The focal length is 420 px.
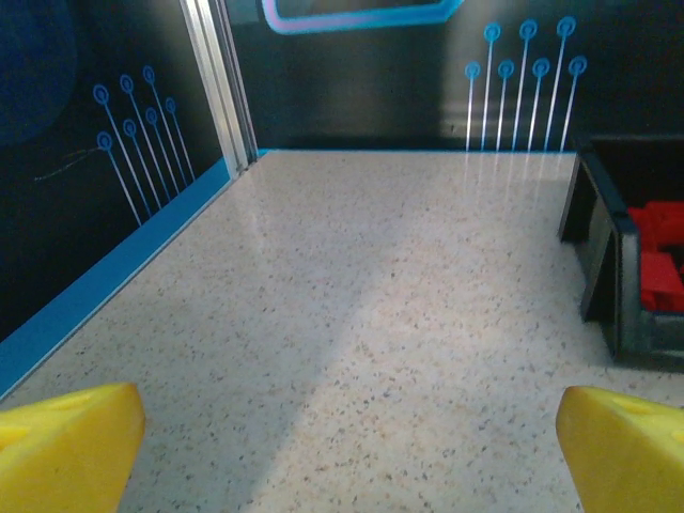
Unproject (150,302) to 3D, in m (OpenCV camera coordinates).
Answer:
(-0.153, 0.038, 0.331)

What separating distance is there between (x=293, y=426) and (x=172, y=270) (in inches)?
7.88

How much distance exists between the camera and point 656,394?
0.22 meters

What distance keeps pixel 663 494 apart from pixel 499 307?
23.0 centimetres

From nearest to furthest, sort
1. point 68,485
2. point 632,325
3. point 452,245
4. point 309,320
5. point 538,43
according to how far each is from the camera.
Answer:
point 68,485 < point 632,325 < point 309,320 < point 452,245 < point 538,43

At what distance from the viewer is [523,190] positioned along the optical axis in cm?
41.4

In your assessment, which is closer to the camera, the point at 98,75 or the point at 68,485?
the point at 68,485

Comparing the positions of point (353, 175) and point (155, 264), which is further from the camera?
point (353, 175)

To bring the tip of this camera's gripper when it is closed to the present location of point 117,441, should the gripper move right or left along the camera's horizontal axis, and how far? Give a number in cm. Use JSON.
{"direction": "left", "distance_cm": 4.7}

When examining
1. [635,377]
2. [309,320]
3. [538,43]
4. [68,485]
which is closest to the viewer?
[68,485]

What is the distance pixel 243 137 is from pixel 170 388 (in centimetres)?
42.2

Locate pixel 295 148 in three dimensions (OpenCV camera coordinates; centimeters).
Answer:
(-6.8, -15.7, 60.6)

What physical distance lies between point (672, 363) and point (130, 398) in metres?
0.24

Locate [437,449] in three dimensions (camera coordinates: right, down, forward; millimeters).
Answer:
(48, 98, 209)

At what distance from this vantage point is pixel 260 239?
39.0cm

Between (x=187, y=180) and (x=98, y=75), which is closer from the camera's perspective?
(x=98, y=75)

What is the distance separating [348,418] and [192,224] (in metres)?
0.28

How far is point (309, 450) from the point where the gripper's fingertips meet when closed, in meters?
0.14

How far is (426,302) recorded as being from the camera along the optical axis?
29.6 cm

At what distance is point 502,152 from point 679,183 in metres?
0.23

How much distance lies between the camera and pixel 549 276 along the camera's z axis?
1.003 feet

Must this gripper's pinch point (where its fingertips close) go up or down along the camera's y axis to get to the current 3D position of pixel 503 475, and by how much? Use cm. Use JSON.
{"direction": "down", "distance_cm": 6.9}

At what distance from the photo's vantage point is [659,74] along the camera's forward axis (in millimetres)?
436

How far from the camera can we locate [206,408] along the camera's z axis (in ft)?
0.80

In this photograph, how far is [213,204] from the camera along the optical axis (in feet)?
1.52

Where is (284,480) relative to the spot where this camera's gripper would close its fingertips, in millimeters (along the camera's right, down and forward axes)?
(-29, 77, 111)

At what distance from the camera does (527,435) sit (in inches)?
8.25
